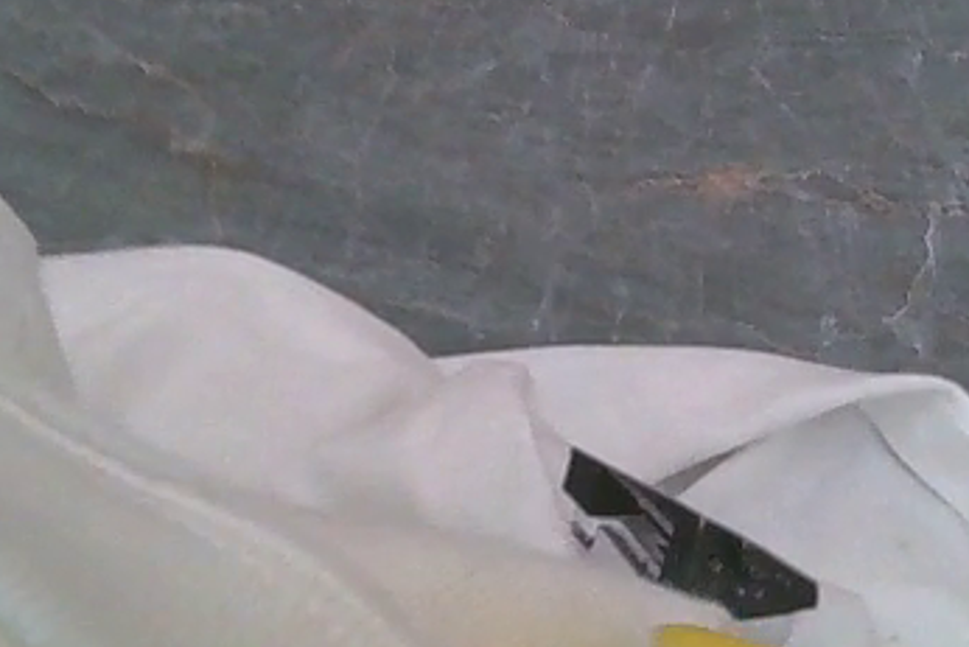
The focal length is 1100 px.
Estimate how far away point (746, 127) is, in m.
0.333
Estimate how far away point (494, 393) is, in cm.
21.4
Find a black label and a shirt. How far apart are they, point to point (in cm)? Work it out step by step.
Black label: pixel (684, 558), depth ≈ 20.8 cm
Shirt: pixel (281, 415), depth ≈ 22.6 cm
Difference in the image plane ≈ 8.5 cm
Depth difference = 22.6 - 20.8 = 1.8 cm
Distance = sqrt(difference in the image plane^2 + depth difference^2) = sqrt(8.5^2 + 1.8^2) = 8.7 cm
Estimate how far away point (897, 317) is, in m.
0.304
